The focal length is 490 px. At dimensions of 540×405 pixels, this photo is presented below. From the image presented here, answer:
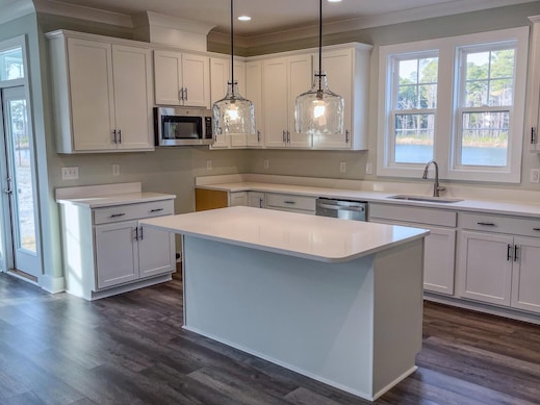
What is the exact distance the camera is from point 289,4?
449 centimetres

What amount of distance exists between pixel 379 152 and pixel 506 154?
4.05ft

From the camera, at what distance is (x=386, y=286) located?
271 centimetres

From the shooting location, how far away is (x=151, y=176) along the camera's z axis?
5.35 m

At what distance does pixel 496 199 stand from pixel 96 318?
3.53m

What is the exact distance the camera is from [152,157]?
5332 mm

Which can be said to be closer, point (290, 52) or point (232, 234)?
point (232, 234)

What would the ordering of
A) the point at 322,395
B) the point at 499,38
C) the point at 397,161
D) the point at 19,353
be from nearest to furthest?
the point at 322,395, the point at 19,353, the point at 499,38, the point at 397,161

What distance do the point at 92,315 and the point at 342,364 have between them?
2249 mm

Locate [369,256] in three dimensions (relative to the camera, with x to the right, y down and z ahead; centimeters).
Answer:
(53, 29, 260)

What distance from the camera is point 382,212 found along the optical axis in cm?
443

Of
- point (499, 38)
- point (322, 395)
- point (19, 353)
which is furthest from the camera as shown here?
point (499, 38)

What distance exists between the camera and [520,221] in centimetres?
366

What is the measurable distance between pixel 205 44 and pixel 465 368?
163 inches

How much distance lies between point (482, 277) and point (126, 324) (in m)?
2.84

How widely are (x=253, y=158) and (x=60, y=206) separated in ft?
8.18

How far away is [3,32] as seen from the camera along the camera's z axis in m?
4.86

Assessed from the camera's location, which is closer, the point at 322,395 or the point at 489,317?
the point at 322,395

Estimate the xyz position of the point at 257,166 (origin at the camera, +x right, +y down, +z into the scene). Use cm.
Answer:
(-16, -47, 633)

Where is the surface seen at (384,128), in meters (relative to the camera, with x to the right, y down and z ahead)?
(1.17, -0.75, 5.00)

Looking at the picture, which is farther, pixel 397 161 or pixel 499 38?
pixel 397 161

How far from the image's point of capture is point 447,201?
437 centimetres

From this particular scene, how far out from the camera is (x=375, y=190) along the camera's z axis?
5109 millimetres
